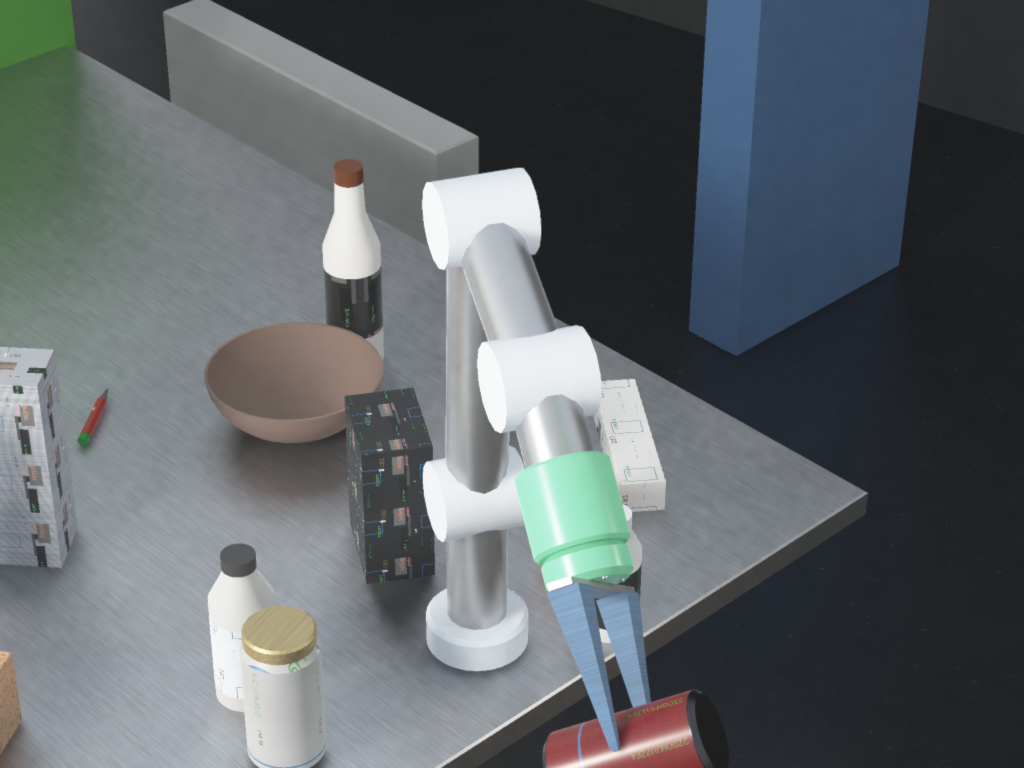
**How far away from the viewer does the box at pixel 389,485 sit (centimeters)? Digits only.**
206

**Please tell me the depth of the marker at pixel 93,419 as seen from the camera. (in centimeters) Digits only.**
232

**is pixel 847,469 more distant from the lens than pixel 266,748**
Yes

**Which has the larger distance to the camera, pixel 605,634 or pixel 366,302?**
pixel 366,302

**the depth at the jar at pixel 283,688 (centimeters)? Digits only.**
185

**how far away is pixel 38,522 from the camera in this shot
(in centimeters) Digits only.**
211

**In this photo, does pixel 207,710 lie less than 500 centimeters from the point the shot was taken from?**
Yes

